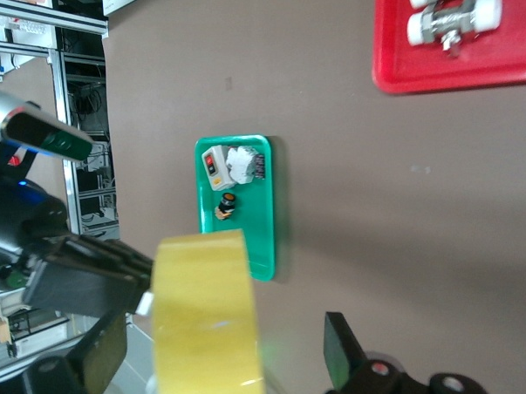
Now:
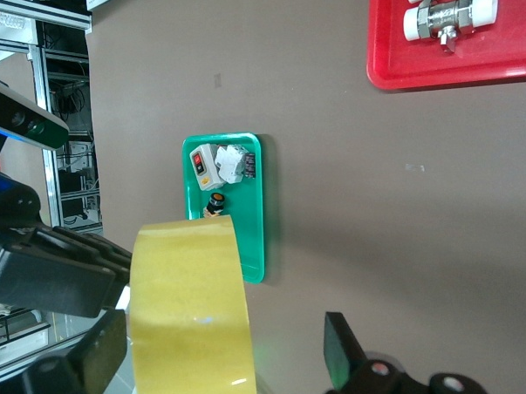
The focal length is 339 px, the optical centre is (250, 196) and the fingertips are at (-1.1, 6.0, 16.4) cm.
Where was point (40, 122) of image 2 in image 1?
[68, 139]
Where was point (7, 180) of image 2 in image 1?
[40, 193]
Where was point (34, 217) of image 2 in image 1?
[63, 226]
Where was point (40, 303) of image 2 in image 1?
[72, 308]
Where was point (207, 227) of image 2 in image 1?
[220, 242]
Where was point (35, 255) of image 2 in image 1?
[67, 265]
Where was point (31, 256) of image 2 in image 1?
[64, 266]
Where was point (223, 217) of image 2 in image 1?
[235, 231]
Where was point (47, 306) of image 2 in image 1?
[77, 310]
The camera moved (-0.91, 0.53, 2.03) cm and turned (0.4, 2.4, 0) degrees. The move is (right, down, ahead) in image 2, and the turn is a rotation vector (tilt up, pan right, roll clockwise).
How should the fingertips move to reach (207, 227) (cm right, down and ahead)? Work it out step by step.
Match in image 1: (220, 242)
Lens distortion: too large to triangulate
Depth ≈ 16.9 cm
Right of the camera = (x − centre x) × depth / focal length = (207 − 250) × 16.9 / 339 = -2.1 cm
Down from the camera = (y − centre y) × depth / focal length = (227 − 196) × 16.9 / 339 = 1.5 cm
Offset = (right, down, depth) − fingertips = (-2.1, 1.5, 16.9) − (-1.1, 6.0, 16.4) = (-1.0, -4.5, 0.5) cm
Would closing now pinch that exact spot? no
